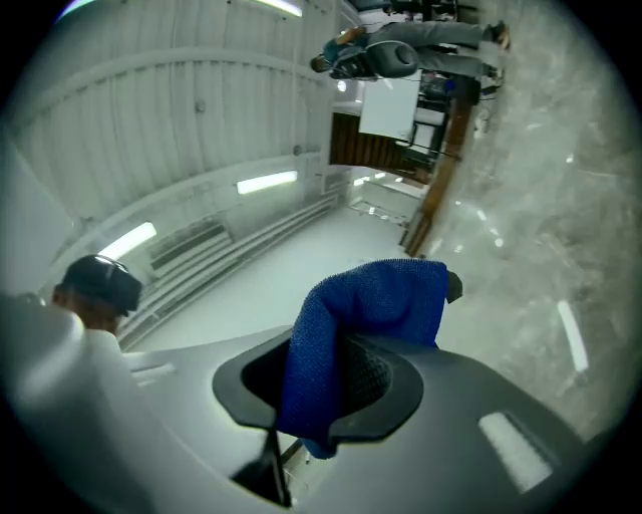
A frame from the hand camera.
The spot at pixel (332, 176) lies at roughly 398.9 cm from the camera.
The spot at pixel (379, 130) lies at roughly 199.2 cm from the camera.
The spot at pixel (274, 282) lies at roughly 244.7 cm from the camera.
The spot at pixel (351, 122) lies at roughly 305.0 cm from the camera.
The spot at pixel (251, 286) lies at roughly 234.6 cm from the camera.
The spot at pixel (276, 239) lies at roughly 307.2 cm from the camera.
